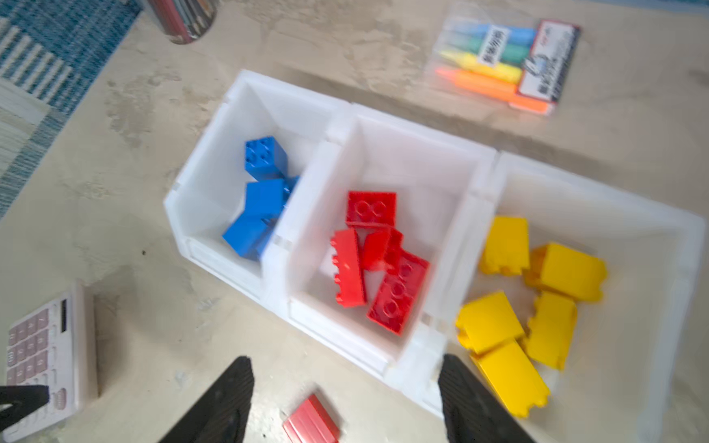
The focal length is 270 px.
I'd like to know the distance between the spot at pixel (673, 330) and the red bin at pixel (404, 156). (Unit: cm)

19.6 cm.

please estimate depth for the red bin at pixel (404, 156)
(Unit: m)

0.248 m.

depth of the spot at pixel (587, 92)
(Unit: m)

0.283 m.

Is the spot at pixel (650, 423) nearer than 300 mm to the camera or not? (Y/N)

Y.

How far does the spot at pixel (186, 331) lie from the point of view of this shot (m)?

0.290 m.

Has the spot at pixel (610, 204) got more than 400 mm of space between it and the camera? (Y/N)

N.

